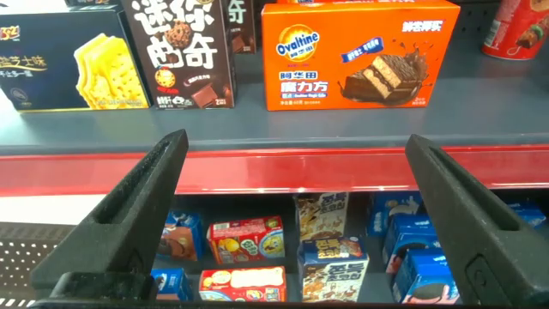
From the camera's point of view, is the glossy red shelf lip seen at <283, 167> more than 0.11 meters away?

yes

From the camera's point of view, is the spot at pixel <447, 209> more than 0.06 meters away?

yes

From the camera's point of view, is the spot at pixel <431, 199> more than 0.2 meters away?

no

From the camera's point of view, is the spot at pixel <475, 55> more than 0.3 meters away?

yes

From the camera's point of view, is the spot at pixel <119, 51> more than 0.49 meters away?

no

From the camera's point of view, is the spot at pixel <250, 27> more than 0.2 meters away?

yes

